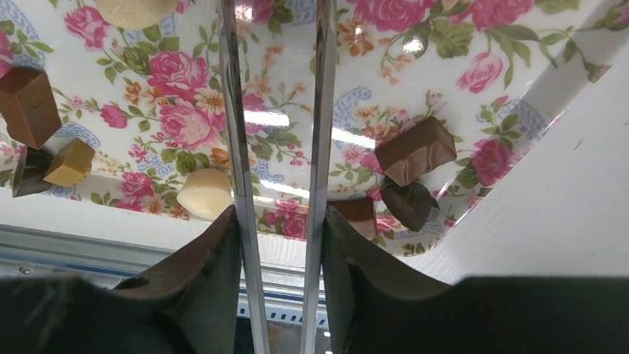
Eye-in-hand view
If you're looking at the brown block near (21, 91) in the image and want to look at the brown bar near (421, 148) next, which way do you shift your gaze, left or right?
right
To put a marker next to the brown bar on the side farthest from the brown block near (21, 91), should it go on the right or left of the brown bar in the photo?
right
